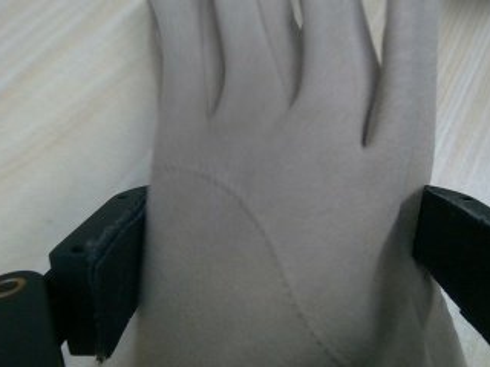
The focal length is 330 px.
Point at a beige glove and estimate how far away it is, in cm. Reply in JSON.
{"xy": [287, 285], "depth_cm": 8.3}
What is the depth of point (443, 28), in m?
0.150
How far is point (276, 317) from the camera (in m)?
0.081
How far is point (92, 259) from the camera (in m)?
0.062
